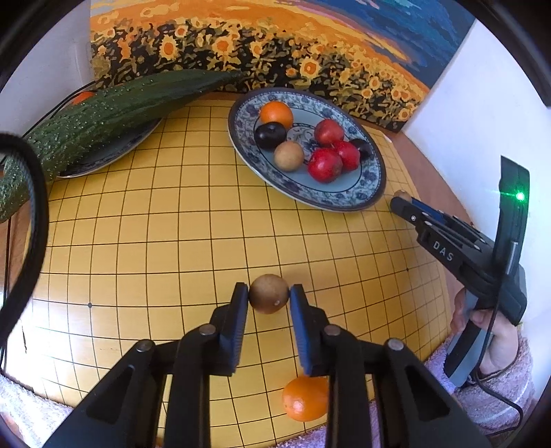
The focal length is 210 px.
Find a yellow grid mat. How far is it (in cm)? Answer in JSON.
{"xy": [172, 241], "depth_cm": 13.8}
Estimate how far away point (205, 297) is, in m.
0.13
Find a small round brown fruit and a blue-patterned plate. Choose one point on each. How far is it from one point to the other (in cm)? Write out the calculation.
Small round brown fruit: pixel (269, 293), depth ≈ 11.3 cm
Blue-patterned plate: pixel (344, 203), depth ≈ 17.3 cm
Difference across the image ≈ 8.9 cm
Depth difference = 17.3 − 11.3 = 6.0 cm
Distance = √(difference across the image² + depth difference²) = √(8.9² + 6.0²) = 10.7 cm
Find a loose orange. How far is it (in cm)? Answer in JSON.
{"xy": [305, 398], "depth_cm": 9.5}
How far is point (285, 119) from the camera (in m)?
0.18
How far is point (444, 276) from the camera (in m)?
0.20
